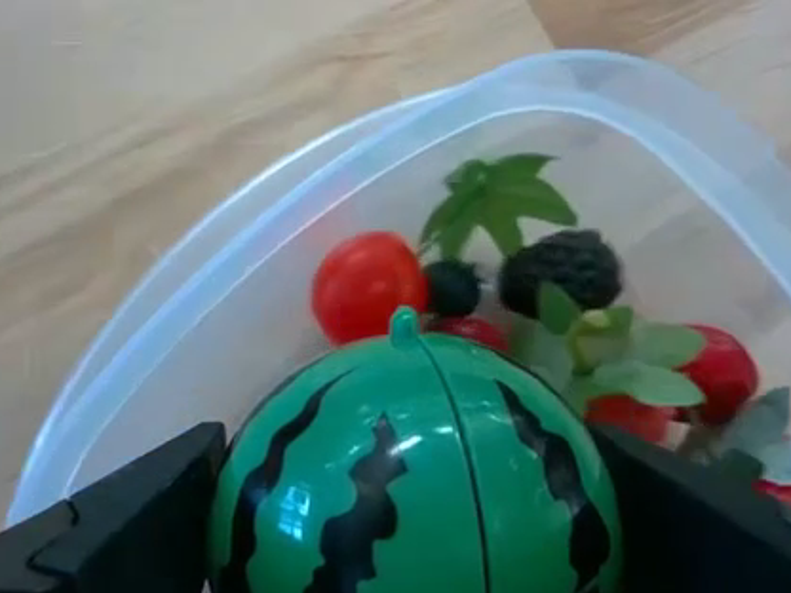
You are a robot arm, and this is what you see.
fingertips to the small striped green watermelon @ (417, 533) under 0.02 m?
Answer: No
